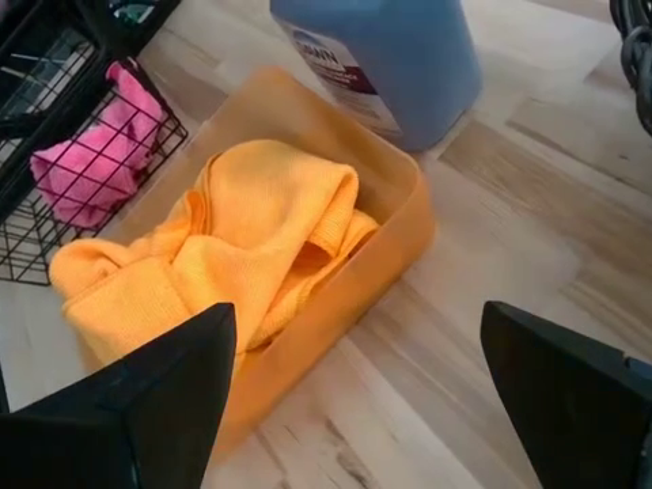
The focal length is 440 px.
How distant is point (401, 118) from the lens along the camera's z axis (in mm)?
291

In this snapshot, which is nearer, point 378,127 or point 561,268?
point 561,268

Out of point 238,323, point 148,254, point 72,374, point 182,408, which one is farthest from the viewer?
point 72,374

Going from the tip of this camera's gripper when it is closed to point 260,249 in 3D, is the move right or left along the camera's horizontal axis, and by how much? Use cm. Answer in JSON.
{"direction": "left", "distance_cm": 4.5}

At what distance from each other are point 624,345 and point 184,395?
0.755 ft

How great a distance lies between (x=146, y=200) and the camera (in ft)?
1.15

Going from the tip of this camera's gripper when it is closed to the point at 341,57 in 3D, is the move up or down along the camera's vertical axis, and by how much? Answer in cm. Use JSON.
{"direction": "up", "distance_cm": 12.5}

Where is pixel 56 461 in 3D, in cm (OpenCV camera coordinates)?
(-2.8, 2.2, 4.5)

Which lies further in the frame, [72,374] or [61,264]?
[72,374]

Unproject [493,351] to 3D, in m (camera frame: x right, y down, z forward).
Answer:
(0.038, 0.024, 0.101)

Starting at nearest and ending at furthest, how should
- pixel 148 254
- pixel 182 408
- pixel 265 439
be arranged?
pixel 182 408 → pixel 148 254 → pixel 265 439

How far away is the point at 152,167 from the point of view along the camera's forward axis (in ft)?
1.56

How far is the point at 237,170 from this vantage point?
0.32 metres

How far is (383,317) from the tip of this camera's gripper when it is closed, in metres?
0.18

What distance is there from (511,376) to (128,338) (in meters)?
0.21

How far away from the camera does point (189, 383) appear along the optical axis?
0.08m

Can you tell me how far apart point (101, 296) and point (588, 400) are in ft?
0.80

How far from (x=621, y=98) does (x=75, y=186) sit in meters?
0.47

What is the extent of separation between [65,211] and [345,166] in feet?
1.14

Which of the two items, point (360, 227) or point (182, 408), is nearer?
point (182, 408)

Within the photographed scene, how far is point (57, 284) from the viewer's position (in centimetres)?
26.8

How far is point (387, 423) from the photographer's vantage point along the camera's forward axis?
263 millimetres

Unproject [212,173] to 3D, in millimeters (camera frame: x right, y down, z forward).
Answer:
(-86, -54, 333)

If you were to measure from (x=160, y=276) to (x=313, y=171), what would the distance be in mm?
107

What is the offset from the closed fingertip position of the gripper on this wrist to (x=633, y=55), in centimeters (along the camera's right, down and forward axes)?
(10.4, -9.0, 5.4)

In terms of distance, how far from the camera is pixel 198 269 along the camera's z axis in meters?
0.25

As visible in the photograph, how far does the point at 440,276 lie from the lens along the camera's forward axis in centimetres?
28.1
